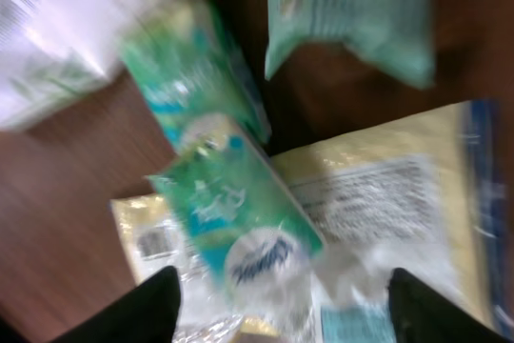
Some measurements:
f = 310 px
Work out how far the gripper fingertips are from the teal packet near x=181, y=51.
Answer: Roughly 11.0 cm
